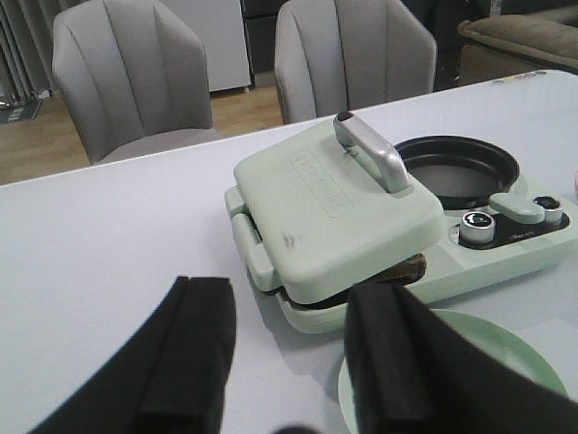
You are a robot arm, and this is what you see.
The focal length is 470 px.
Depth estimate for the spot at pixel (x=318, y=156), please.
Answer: The spot at pixel (x=318, y=156) appears at a camera distance of 0.550m.
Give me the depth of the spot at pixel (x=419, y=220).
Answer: Along the camera's viewing axis, the spot at pixel (x=419, y=220) is 0.422m out.
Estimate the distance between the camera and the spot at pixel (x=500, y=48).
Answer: From the lens, the spot at pixel (x=500, y=48) is about 1.688m away.
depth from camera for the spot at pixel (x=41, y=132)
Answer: The distance between the lens and the spot at pixel (x=41, y=132) is 3.190m.
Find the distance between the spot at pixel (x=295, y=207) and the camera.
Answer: The distance between the lens and the spot at pixel (x=295, y=207) is 0.490m.
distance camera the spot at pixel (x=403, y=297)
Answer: The camera is separated from the spot at pixel (x=403, y=297) by 0.104m.
